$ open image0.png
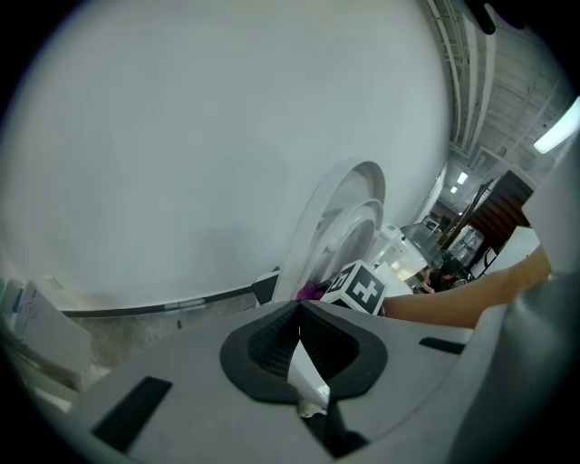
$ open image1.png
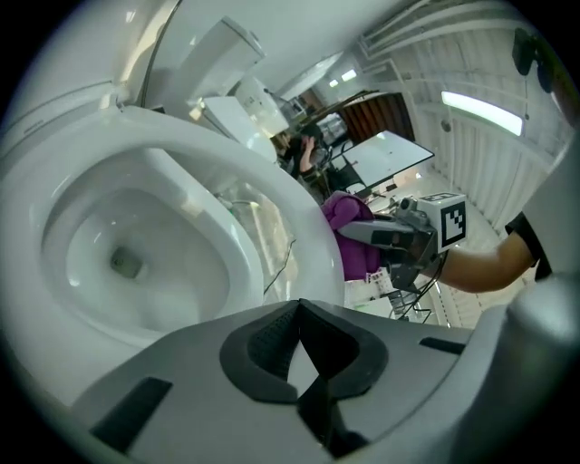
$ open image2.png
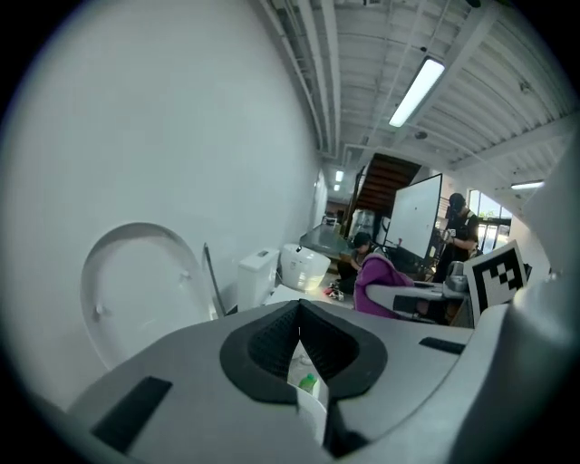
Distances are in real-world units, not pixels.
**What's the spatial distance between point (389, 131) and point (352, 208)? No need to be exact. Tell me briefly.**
Just about 269 cm.

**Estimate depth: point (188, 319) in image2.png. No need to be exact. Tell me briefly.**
Approximately 36 cm.

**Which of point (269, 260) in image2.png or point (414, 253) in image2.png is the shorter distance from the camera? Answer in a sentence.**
The nearer one is point (269, 260) in image2.png.

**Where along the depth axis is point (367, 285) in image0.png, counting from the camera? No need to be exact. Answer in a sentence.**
I'd estimate 18 cm.

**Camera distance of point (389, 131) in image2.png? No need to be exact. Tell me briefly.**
207 cm.

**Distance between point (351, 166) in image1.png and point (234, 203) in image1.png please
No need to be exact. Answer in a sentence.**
That's roughly 175 cm.

